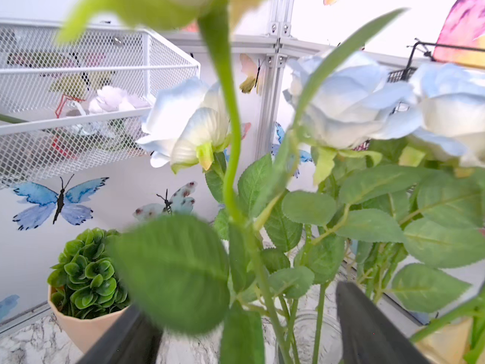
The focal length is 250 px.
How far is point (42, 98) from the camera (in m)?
0.323
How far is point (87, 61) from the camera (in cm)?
33.4
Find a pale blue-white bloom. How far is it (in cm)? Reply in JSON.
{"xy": [468, 102], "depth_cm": 13.3}
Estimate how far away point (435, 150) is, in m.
0.145
